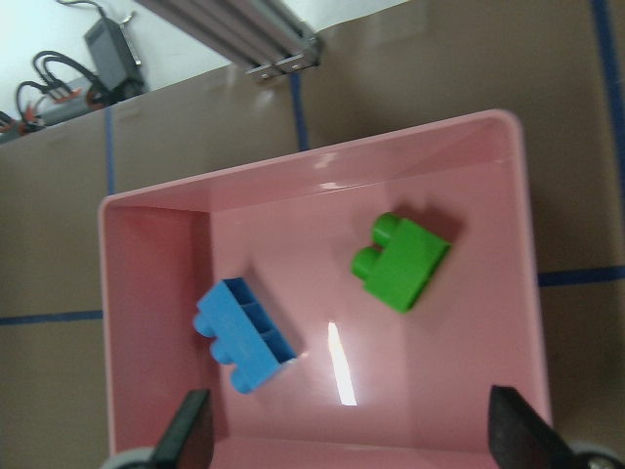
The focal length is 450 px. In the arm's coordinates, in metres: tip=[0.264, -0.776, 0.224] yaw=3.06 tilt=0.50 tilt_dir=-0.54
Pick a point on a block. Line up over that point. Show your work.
Block: at (250, 342)
Going straight down, the gripper lands at: (454, 332)
Offset right in the picture: about -0.165 m
Offset up in the picture: about -0.009 m
Picture right, in the arm's axes = (cos(yaw), sin(yaw)) = (cos(3.06), sin(3.06)) = (-0.997, 0.082)
Picture up, in the arm's axes = (-sin(yaw), cos(yaw)) = (-0.082, -0.997)
Move = offset right * picture right + offset up * picture up = -0.165 * (-0.997, 0.082) + (-0.009) * (-0.082, -0.997) = (0.165, -0.005) m
Target = tip + move = (0.264, -0.776) + (0.165, -0.005) = (0.429, -0.781) m
Distance to move = sqrt(0.165^2 + (-0.005)^2) = 0.165 m
Lined up to begin with (within 0.02 m)? 0.165 >= 0.02, so no
